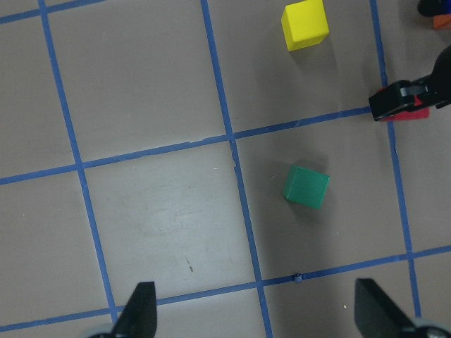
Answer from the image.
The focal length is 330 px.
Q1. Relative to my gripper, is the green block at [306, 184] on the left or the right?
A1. Right

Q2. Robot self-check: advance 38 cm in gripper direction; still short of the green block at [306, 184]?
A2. No

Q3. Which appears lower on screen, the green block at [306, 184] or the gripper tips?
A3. The gripper tips

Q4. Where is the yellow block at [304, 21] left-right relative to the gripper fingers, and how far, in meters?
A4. Right 0.088 m

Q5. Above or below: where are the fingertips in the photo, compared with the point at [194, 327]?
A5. Above

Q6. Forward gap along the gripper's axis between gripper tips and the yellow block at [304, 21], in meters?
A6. Approx. 0.301 m

